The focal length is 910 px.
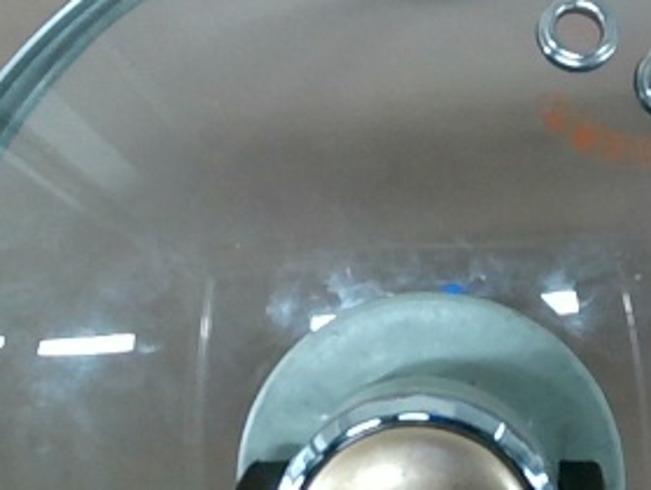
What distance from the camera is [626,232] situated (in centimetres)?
24.6

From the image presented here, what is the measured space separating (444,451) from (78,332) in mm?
116

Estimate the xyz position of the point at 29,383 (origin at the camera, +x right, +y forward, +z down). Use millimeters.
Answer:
(-66, 224, 31)

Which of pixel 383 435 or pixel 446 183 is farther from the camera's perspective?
pixel 446 183

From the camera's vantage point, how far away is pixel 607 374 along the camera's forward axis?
0.254 meters

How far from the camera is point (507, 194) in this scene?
0.884 ft

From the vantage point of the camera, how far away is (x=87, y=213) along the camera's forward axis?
221 mm

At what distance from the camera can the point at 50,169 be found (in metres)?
0.215

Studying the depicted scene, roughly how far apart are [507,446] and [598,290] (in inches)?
4.88

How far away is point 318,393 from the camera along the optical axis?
168 millimetres

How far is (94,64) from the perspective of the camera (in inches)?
8.61

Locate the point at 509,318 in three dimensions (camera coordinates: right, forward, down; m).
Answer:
(0.034, 0.167, 0.014)

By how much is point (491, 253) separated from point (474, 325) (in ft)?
0.344

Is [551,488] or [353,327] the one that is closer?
[551,488]

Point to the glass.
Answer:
(423, 162)

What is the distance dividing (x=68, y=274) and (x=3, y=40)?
155 millimetres

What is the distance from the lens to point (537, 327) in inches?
6.51

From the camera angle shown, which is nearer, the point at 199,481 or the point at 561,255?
the point at 199,481
